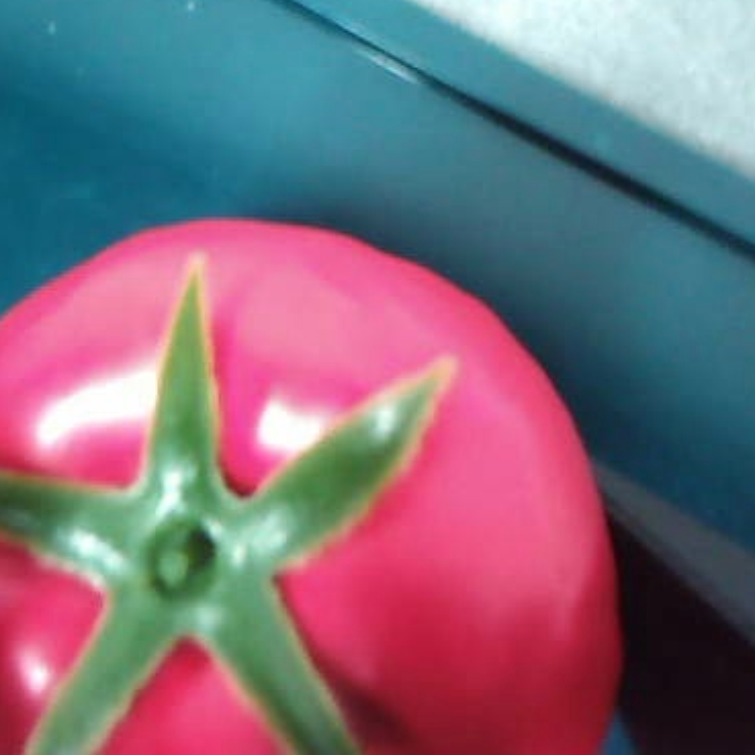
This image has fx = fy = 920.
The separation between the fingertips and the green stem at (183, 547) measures 1.8 in.
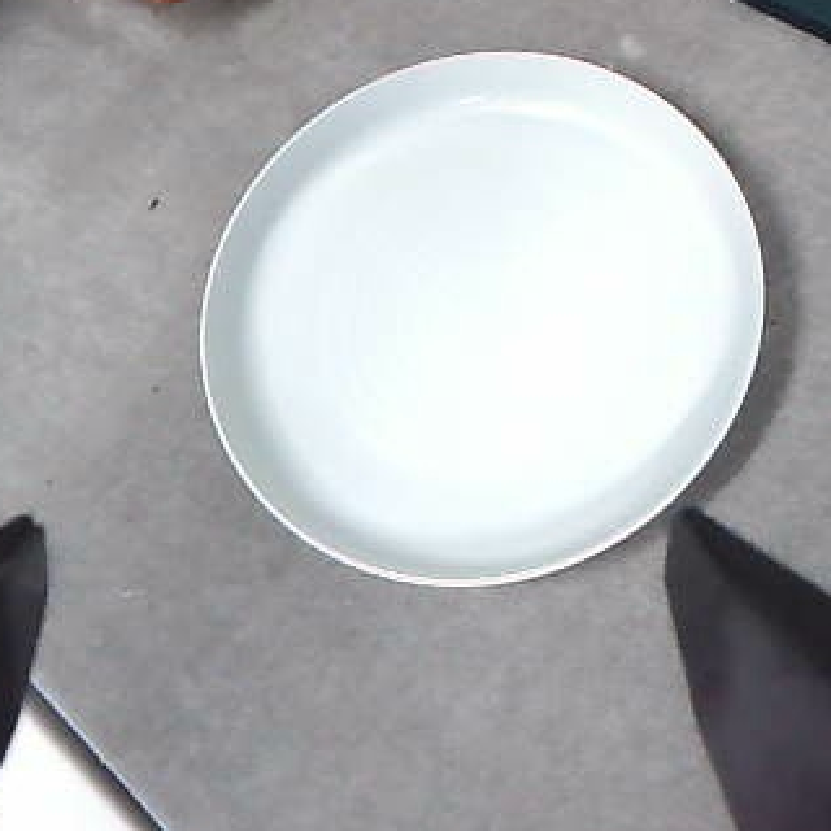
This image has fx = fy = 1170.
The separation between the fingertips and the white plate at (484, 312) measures 10.7 in.
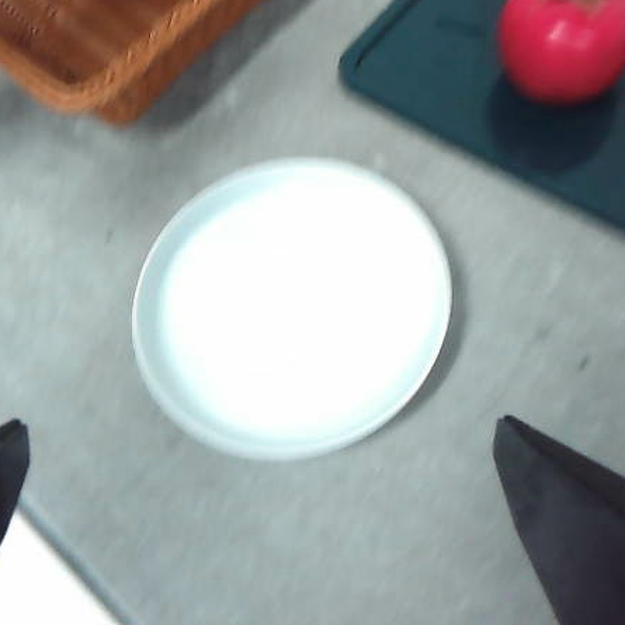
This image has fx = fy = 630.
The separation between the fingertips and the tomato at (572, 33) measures 12.7 in.
